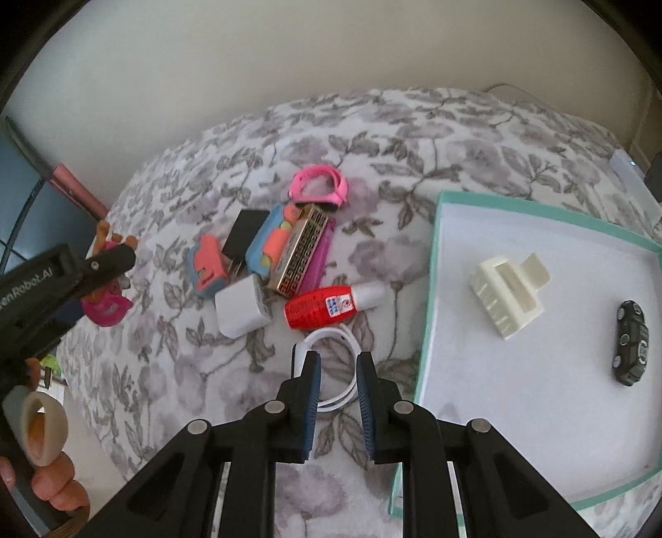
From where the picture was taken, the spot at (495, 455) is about 5.2 centimeters away.
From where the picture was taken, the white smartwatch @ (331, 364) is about 18.5 centimeters away.
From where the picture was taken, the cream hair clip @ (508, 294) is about 13.5 centimeters away.
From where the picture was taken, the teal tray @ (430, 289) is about 15.7 centimeters away.
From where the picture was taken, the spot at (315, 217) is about 21.1 centimeters away.
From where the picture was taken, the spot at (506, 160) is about 21.0 centimeters away.
